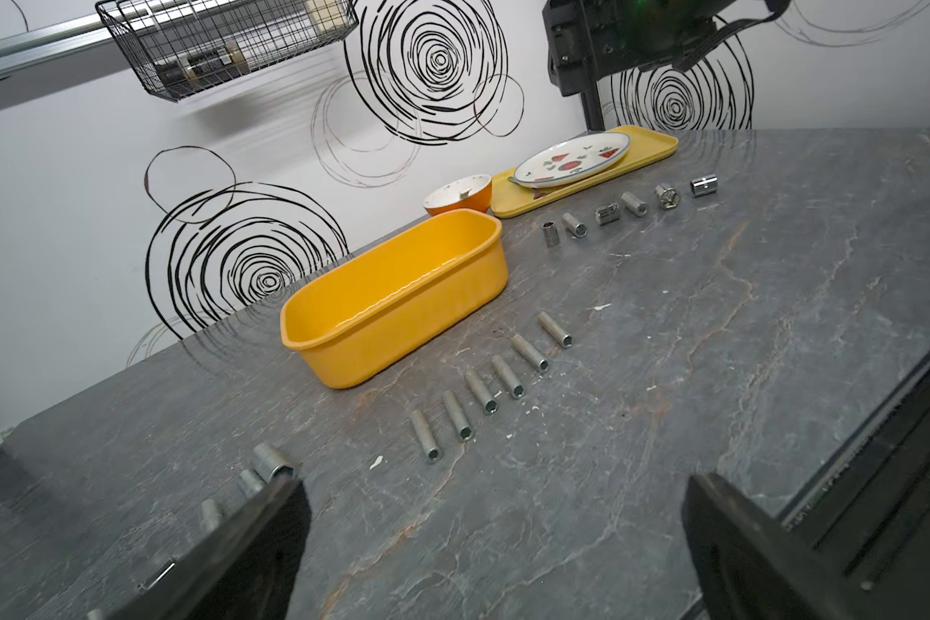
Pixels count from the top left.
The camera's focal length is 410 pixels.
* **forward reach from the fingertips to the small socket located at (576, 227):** 39.5 centimeters.
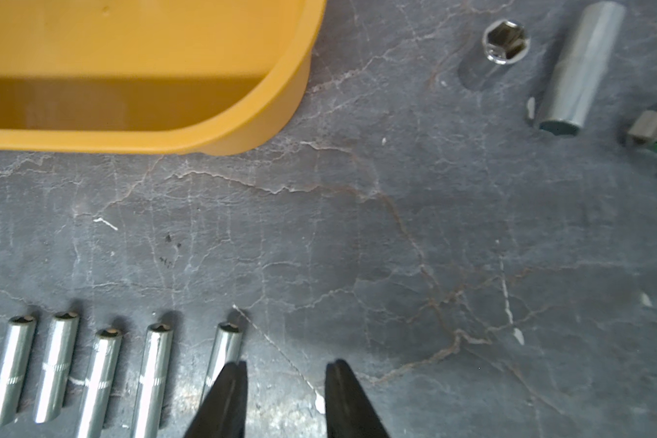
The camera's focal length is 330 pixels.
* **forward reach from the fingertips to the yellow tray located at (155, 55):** 11.8 centimeters.
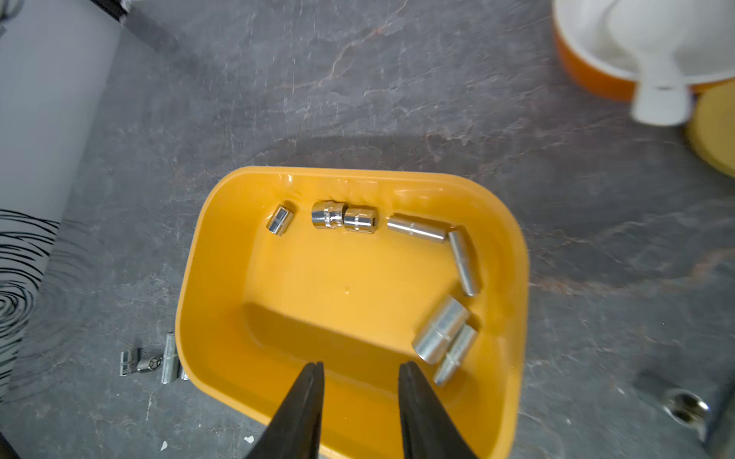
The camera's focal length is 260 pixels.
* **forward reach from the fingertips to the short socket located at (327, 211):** 14.6 centimeters.
